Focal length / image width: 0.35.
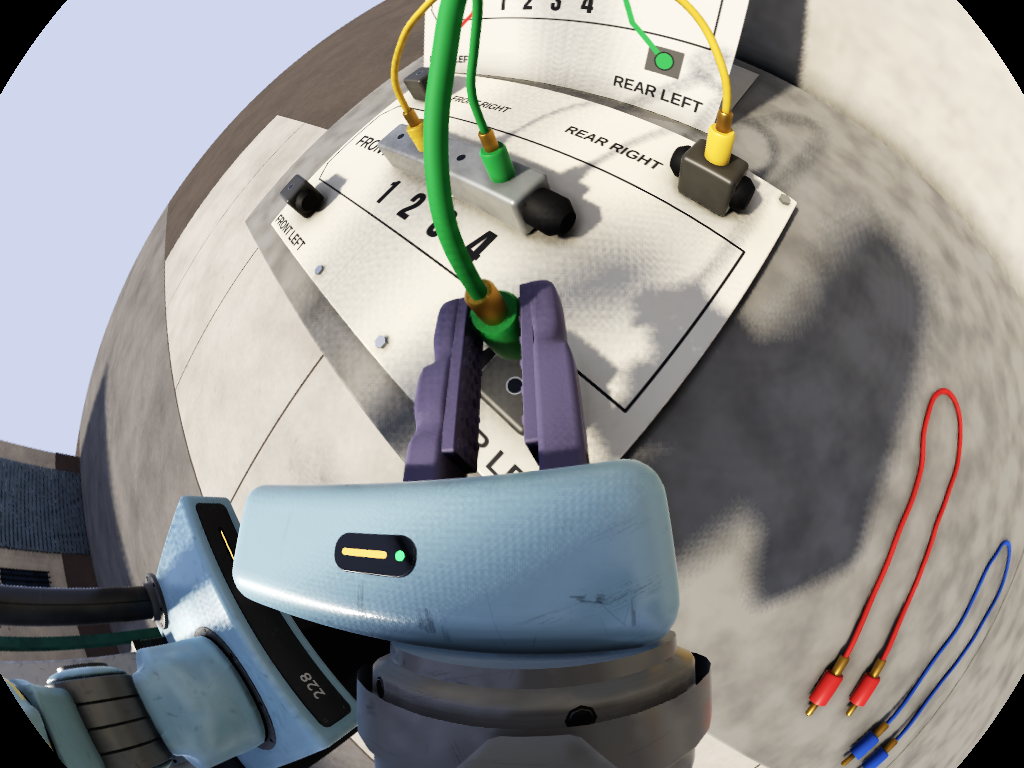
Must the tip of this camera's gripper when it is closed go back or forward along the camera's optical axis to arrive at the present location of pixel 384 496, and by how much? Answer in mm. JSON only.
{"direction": "back", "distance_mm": 52}

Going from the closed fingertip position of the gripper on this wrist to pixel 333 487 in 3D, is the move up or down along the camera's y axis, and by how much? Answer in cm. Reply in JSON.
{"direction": "down", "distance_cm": 5.0}

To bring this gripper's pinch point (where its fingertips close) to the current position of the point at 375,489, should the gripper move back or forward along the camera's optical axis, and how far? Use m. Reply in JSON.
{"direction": "back", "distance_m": 0.049}

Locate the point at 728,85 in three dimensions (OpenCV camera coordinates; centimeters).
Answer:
(11.6, -15.9, 11.6)

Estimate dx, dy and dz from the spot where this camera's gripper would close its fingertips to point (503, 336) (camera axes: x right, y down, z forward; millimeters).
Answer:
(-6, 13, -10)

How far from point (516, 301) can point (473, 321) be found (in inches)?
0.57

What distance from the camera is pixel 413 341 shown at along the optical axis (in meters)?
0.234

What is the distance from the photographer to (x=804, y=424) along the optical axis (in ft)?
0.557

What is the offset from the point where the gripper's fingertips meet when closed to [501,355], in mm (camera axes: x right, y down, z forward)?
(-7, 17, 8)

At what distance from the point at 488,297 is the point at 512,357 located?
35 mm

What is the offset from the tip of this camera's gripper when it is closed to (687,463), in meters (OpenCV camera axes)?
(0.099, 0.074, 0.071)

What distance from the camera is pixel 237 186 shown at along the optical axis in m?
2.338

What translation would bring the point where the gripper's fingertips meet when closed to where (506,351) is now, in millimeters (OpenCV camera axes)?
(-5, 16, 2)

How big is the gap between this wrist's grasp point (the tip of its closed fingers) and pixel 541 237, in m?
0.134

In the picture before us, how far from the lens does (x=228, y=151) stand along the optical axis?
2980 millimetres

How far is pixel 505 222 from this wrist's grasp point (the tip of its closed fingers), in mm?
144

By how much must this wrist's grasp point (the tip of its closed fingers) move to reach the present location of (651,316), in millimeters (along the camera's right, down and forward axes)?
(78, -12, 79)

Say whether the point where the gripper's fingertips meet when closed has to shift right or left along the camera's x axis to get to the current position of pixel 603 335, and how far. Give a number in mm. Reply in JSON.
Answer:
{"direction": "right", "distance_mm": 50}

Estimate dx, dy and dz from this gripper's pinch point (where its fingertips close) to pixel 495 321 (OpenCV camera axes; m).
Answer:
(-0.008, 0.009, -0.013)
